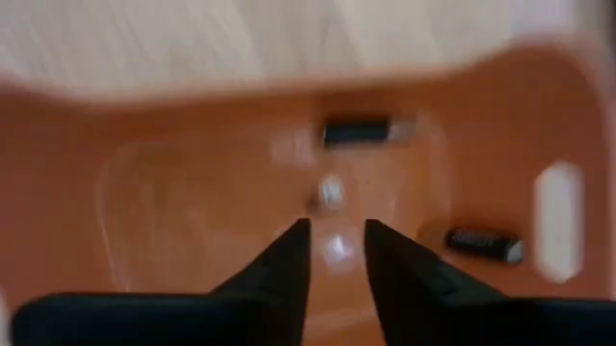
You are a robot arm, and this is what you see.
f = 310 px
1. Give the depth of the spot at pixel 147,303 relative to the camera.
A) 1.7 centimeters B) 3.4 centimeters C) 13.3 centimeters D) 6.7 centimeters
B
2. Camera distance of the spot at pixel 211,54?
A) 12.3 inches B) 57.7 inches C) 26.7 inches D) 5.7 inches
D
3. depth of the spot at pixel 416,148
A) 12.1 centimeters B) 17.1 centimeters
B
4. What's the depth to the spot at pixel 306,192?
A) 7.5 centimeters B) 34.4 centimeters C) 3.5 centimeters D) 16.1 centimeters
D
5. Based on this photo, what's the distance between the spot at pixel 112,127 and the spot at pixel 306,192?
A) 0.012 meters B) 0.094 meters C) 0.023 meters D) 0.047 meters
B
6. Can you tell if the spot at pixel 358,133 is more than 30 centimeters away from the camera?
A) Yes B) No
B
